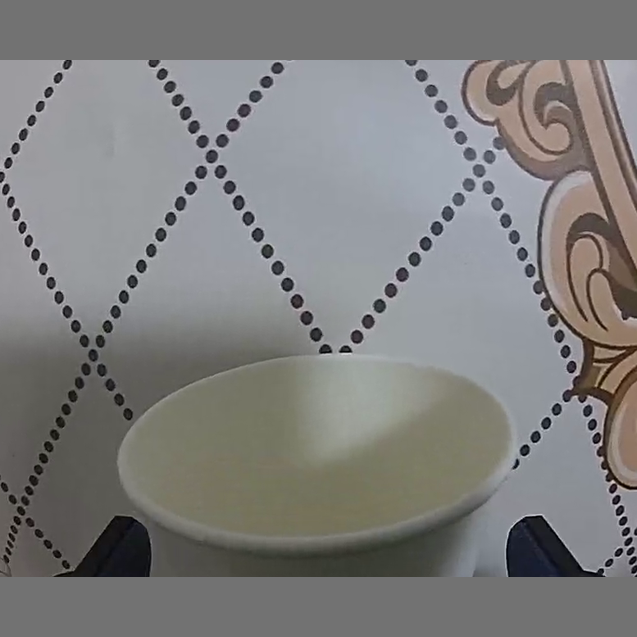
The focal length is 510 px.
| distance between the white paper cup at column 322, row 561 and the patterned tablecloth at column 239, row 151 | 0.098 m |
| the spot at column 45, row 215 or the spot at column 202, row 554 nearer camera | The spot at column 202, row 554 |
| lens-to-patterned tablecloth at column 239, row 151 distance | 0.122 m |
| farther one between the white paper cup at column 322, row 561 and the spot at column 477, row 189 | The spot at column 477, row 189 |
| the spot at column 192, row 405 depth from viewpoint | 0.116 m |
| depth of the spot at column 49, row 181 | 0.125 m |
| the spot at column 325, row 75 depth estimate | 0.118 m |
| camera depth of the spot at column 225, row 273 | 0.126 m |
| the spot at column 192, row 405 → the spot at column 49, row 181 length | 0.076 m |
